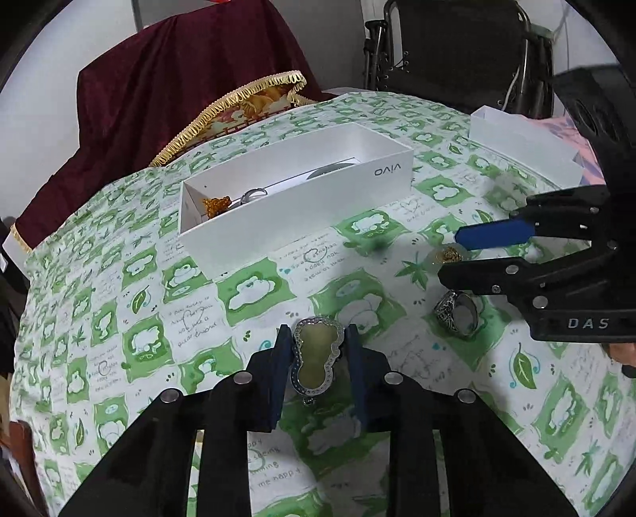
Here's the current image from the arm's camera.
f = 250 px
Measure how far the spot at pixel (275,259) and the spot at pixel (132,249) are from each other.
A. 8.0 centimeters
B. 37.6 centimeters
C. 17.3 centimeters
C.
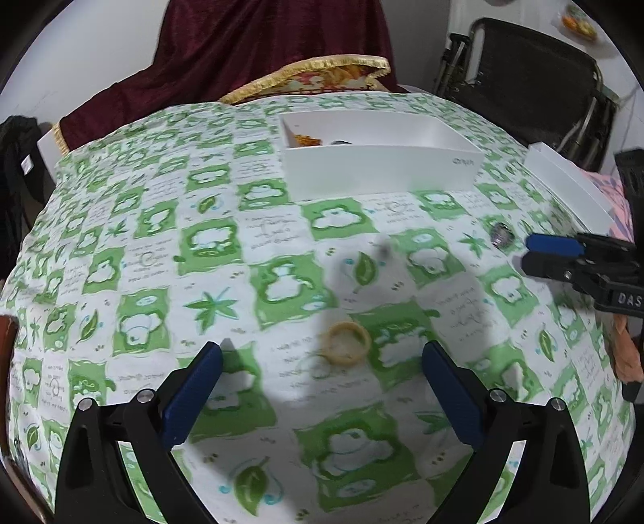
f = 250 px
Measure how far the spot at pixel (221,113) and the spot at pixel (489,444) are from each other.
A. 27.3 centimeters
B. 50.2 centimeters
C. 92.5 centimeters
B.
